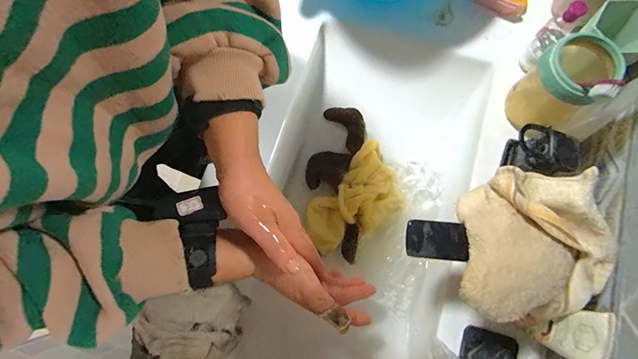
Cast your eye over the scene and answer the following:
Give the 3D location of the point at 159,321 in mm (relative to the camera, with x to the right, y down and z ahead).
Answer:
(-180, 160, 358)

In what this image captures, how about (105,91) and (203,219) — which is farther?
(203,219)

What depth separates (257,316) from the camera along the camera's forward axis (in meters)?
0.446

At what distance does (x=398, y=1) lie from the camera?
0.479 meters

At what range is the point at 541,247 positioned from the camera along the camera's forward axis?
0.918 ft

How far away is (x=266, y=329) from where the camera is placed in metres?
0.437

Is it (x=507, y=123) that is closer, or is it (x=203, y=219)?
(x=203, y=219)

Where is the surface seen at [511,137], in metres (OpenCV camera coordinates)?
(0.264, -0.058, 0.437)

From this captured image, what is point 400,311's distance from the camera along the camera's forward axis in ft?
1.562

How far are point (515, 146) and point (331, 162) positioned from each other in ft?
0.860

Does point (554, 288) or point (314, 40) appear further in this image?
point (314, 40)

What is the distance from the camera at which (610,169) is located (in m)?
0.365

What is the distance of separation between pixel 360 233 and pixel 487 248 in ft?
0.748

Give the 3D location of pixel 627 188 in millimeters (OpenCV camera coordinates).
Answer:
(328, 10, 338)

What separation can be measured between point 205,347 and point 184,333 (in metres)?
0.031

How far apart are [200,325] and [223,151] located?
21.8cm

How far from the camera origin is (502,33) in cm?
46.8

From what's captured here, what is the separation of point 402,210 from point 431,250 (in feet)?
0.672

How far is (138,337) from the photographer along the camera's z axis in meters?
0.362

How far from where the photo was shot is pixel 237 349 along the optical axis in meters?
0.410

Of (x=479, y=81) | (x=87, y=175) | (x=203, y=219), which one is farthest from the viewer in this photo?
(x=479, y=81)

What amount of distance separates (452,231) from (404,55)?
0.309 m

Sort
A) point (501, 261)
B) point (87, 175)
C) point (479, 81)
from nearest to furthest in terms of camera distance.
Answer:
point (87, 175) → point (501, 261) → point (479, 81)
